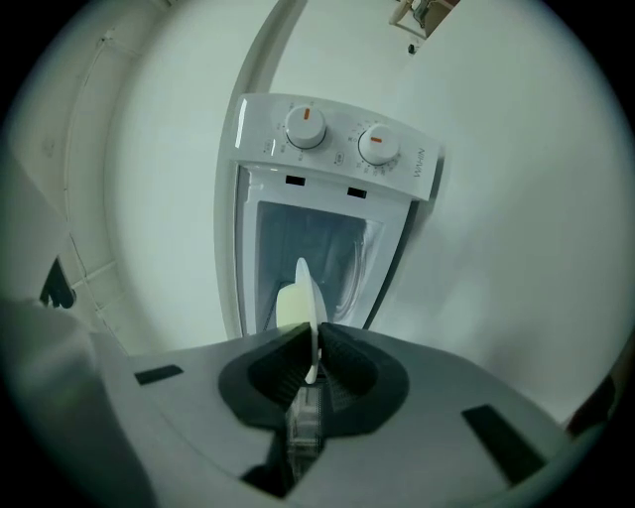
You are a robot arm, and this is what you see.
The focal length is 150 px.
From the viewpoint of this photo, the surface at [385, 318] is 9 inches away.
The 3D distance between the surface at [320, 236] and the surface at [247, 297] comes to 12 inches.
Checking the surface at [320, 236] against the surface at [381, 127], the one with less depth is the surface at [381, 127].
